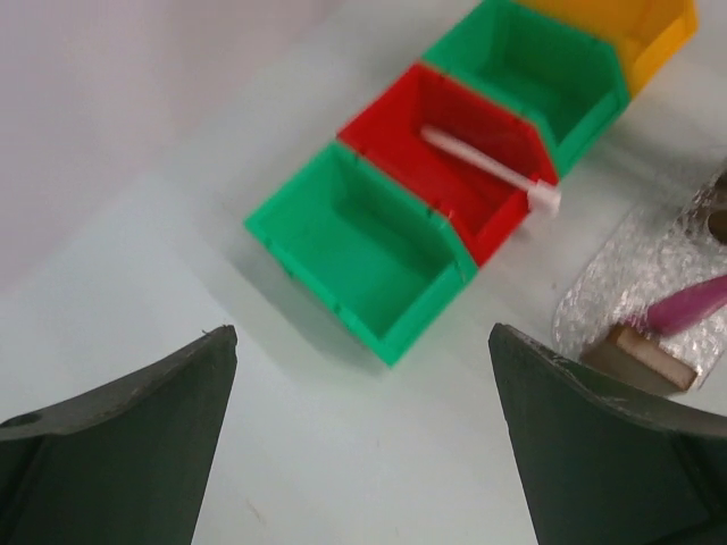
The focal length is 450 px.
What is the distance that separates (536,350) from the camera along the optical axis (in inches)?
4.51

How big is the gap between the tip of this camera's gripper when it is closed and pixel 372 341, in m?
0.221

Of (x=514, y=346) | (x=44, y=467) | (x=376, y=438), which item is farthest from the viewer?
(x=376, y=438)

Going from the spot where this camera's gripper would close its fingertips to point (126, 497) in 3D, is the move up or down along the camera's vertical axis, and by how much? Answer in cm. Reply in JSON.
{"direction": "down", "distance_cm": 2.5}

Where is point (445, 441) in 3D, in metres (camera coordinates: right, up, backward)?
(0.068, -0.143, -0.382)

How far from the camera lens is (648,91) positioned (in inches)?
18.89

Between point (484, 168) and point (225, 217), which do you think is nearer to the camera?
point (484, 168)

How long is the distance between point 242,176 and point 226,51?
14.7cm

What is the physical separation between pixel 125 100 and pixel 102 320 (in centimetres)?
23.6

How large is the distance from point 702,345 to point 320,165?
37.3 centimetres

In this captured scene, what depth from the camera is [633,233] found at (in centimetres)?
42.3

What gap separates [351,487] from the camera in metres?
0.379

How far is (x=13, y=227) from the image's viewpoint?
1.512 ft

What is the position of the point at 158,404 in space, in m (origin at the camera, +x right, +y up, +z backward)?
(-0.046, -0.028, -0.097)

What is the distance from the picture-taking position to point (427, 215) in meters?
0.381

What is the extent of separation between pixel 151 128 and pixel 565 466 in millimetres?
546

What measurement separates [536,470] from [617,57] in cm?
44.9

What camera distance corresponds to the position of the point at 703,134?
0.451m

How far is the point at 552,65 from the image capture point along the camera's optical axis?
470 mm

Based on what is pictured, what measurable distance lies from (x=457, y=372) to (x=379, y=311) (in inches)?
3.63

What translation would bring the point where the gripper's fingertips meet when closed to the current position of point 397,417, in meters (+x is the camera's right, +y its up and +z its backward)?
(0.028, -0.108, -0.246)

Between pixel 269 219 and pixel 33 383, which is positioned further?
pixel 33 383

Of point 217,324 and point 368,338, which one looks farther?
point 217,324

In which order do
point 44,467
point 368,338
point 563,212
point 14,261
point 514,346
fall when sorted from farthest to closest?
point 14,261
point 563,212
point 368,338
point 514,346
point 44,467

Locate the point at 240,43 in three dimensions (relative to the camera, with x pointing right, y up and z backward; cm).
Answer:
(-15.1, 27.6, -52.4)

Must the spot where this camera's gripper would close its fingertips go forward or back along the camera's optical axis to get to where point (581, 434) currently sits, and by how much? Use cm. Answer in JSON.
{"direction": "back", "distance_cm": 6.4}

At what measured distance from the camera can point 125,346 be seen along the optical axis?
1.513 feet
